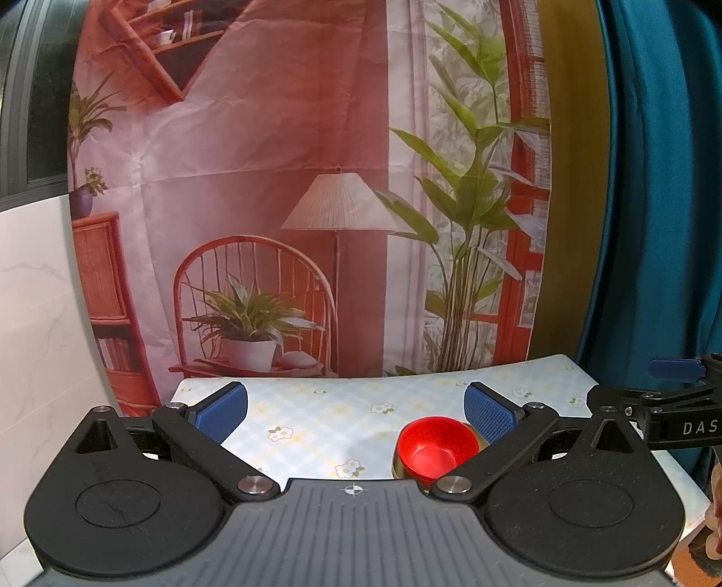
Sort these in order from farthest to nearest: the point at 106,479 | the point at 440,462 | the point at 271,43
the point at 271,43
the point at 440,462
the point at 106,479

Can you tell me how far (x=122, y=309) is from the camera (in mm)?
760

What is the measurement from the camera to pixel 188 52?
53.9 cm

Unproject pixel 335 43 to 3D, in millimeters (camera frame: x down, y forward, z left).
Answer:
(-551, 557, 42)

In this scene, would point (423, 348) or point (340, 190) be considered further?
point (423, 348)

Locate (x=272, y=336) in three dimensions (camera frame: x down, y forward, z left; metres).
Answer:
(0.075, 0.794, 0.196)

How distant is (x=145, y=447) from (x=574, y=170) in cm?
96.3

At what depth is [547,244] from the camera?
72.6 cm

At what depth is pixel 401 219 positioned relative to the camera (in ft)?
2.297

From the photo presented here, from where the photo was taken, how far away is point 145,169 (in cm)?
63.9

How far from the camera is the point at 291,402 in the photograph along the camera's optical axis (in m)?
0.667

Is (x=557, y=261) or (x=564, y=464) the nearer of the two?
(x=564, y=464)

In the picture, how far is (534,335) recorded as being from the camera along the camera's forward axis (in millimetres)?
813

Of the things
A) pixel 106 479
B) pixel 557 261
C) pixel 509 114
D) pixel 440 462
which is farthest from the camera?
pixel 557 261

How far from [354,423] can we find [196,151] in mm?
658

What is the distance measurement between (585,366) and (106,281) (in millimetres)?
1391

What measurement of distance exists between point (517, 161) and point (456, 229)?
0.721 feet

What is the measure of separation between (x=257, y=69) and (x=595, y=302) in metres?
1.065

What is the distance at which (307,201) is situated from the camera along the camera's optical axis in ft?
2.240

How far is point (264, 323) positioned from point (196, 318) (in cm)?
17.8

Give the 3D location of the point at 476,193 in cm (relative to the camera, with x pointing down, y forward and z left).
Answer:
(-24.3, 68.0, -26.6)

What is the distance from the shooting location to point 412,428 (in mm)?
482

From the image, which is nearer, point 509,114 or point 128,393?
point 509,114
